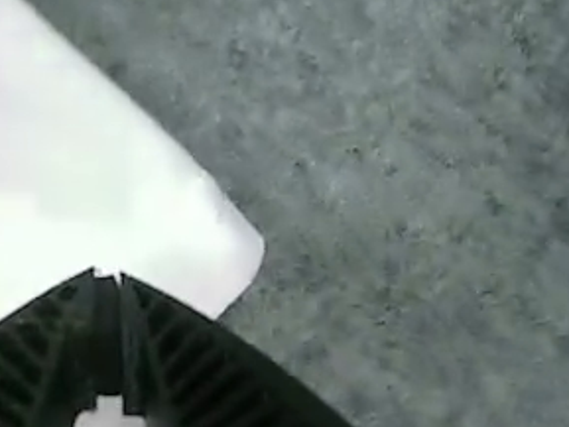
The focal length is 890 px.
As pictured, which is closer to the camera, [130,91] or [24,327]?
[24,327]

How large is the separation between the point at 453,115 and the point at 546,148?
0.072 ft

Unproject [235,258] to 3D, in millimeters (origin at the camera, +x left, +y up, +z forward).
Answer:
(9, -9, 172)

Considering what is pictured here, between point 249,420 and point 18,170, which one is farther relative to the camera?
point 18,170

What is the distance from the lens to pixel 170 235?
0.167m

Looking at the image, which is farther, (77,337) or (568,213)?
(568,213)

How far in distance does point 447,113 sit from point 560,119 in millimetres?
25

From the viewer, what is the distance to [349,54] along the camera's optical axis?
173 mm

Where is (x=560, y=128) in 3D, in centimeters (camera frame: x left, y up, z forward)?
(-5.6, 1.7, 19.0)

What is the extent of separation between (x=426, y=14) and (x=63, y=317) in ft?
0.319

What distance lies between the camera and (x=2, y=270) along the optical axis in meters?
0.159

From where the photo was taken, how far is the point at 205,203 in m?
0.168

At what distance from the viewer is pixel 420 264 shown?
0.186 meters

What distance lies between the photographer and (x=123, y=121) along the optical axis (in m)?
0.161

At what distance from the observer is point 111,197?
16.3cm

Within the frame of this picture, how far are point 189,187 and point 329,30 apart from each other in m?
0.040

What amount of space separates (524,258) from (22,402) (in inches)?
4.77

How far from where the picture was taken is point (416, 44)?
17.7 cm

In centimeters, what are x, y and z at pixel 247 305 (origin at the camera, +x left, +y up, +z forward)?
(0.7, -1.8, 17.5)

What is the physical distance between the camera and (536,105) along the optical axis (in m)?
0.187
